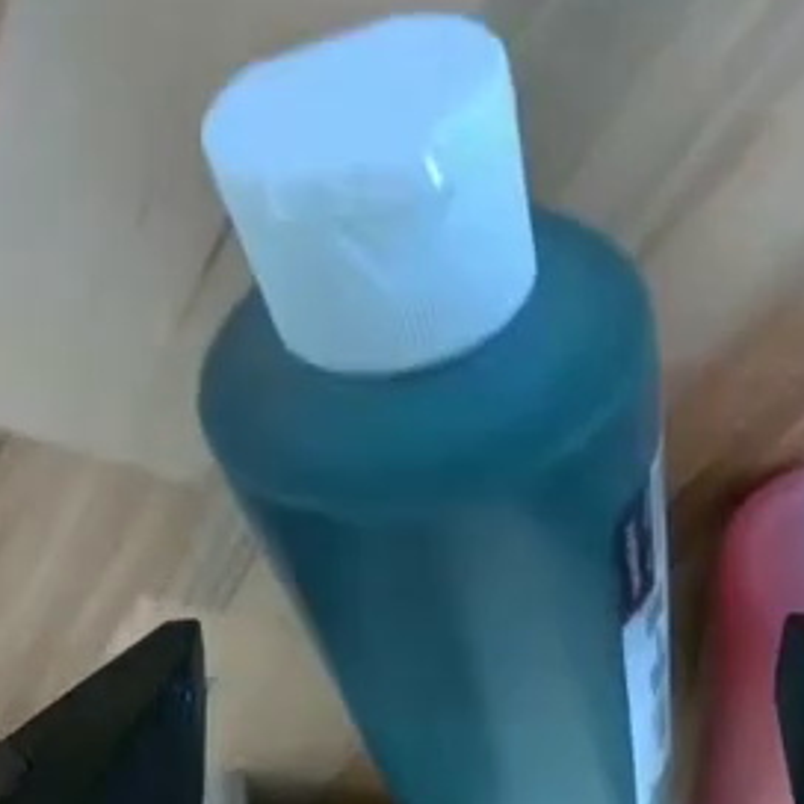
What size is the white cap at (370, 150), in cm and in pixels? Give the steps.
Physical size ≈ 3.1 cm
Opposite edges: (333, 35), (438, 362)
Size in the image = √((438 − 333)² + (362 − 35)²) = 343 px
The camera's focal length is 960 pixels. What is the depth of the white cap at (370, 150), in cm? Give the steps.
Depth = focal length × physical size / size in the image = 960 × 3.1 / 343 = 8.7 cm
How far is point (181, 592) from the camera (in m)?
0.17
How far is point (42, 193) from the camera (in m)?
0.12
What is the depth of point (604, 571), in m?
0.11
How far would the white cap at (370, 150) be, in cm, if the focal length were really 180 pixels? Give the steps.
Depth = focal length × physical size / size in the image = 180 × 3.1 / 343 = 1.6 cm
